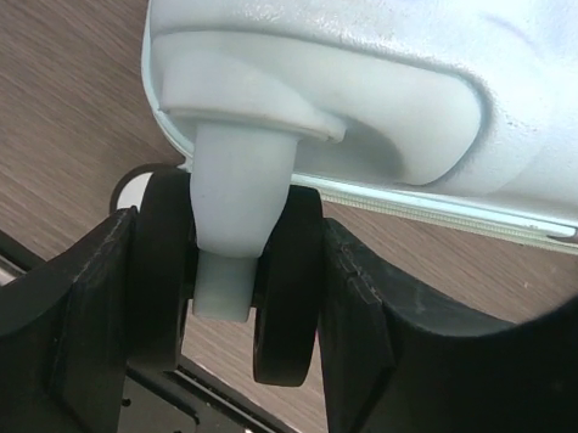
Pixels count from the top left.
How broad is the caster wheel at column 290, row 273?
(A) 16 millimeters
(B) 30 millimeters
(A)
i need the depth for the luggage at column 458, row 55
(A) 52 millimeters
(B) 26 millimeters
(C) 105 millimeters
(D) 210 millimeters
(C)
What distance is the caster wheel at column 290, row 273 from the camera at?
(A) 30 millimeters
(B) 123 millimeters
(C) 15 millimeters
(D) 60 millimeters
(B)
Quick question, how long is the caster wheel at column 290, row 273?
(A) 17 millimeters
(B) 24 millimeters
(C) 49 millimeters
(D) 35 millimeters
(C)
